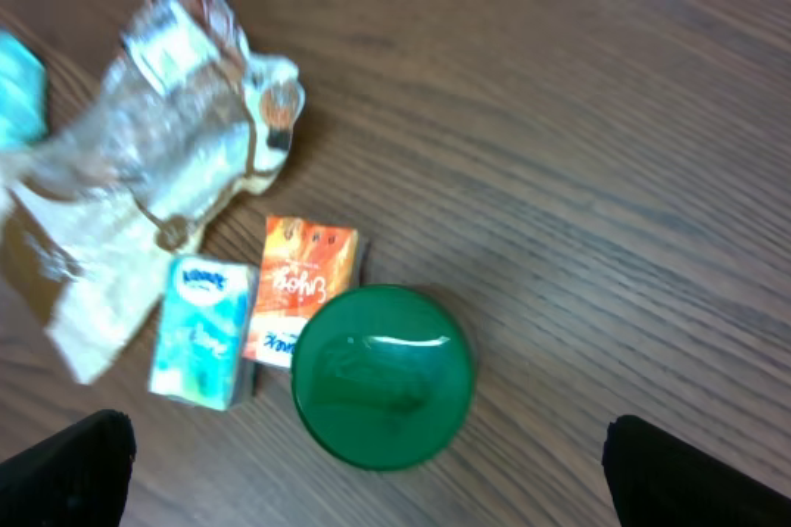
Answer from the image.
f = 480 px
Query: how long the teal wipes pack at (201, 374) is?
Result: Estimated 7.3 cm.
